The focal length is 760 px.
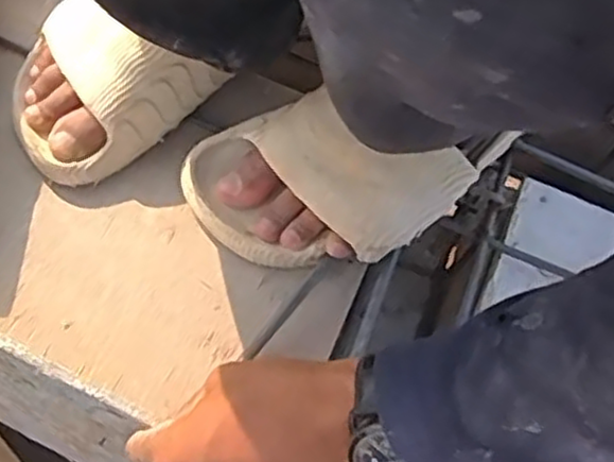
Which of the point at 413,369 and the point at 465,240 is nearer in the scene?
the point at 413,369

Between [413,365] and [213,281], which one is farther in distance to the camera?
[213,281]

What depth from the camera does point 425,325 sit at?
0.630 metres

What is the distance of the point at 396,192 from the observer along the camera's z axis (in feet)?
1.625

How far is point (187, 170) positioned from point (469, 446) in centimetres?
29.7

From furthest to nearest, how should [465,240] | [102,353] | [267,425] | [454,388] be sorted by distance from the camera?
1. [465,240]
2. [102,353]
3. [267,425]
4. [454,388]

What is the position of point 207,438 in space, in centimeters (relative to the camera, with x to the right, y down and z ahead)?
(-4.6, 9.6, 34.9)

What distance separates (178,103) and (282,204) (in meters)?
0.112

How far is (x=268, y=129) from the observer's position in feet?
1.694

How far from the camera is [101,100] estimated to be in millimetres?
509

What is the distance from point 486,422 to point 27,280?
0.319m

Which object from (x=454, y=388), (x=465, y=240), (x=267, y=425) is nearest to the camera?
(x=454, y=388)

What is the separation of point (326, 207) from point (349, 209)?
0.015 m

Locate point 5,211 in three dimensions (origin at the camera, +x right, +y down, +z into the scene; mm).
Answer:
(-216, -13, 518)

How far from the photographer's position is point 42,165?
0.518m

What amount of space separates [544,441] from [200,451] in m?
0.143

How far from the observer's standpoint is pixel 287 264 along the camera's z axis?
1.709ft

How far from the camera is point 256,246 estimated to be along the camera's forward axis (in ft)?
1.691

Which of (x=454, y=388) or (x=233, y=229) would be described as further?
(x=233, y=229)

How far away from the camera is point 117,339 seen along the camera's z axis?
1.597ft

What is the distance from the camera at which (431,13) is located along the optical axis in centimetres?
16.4

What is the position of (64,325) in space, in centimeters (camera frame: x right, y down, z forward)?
(-16.0, 6.3, 48.3)

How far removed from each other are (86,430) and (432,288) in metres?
0.307
